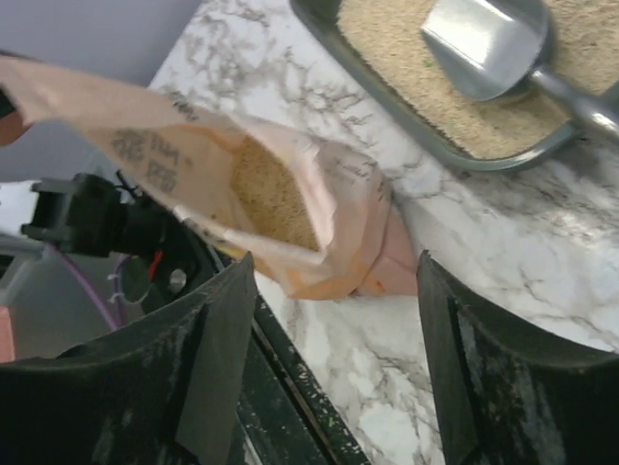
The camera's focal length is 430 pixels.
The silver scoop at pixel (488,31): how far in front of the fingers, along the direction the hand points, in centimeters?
24.1 centimeters

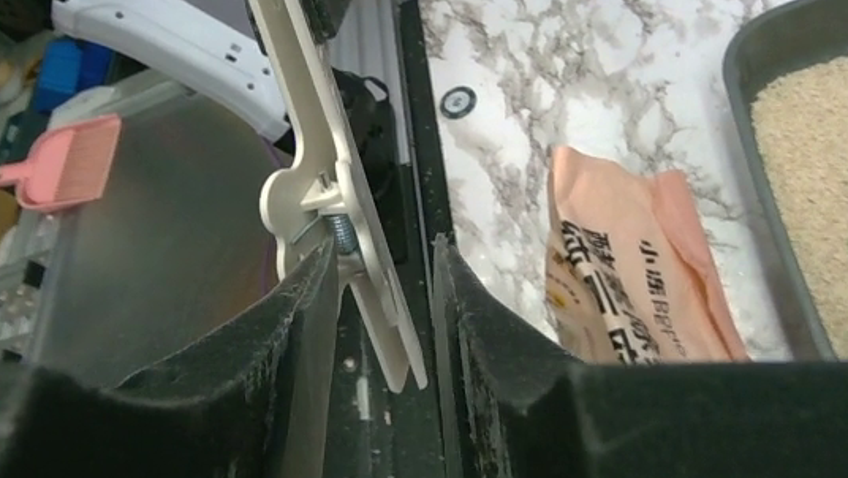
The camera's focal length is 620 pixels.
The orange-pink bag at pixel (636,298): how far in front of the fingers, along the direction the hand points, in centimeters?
8.2 centimeters

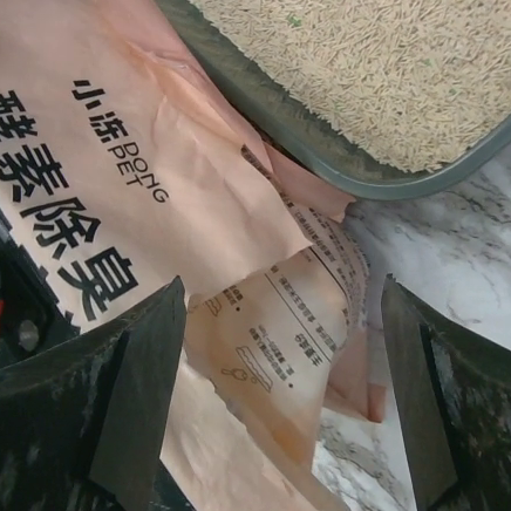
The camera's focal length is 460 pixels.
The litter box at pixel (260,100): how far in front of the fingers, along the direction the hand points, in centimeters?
14.3 centimeters

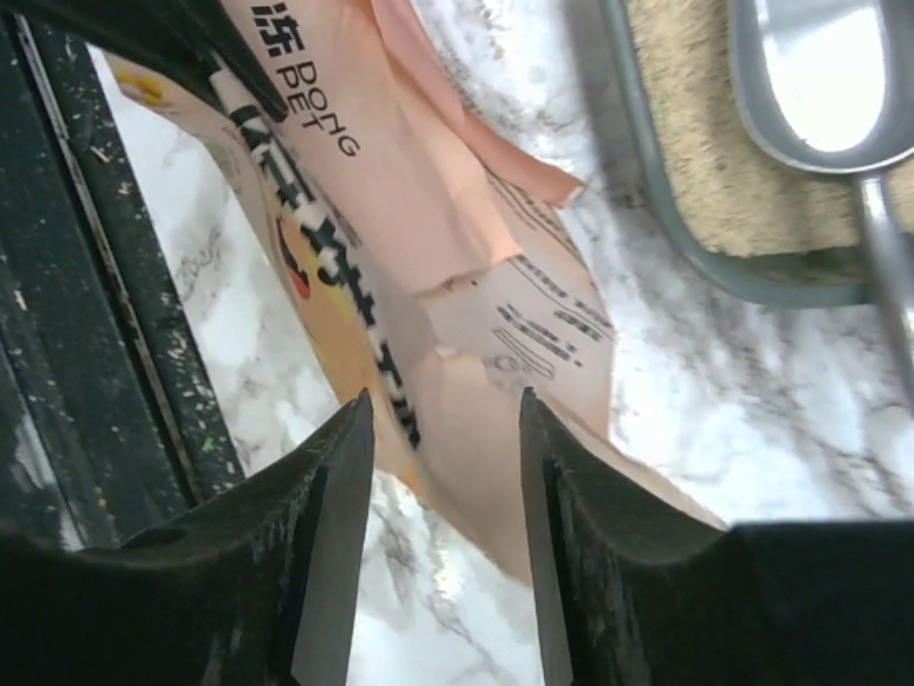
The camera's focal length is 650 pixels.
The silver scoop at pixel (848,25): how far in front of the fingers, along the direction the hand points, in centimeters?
18.5 centimeters

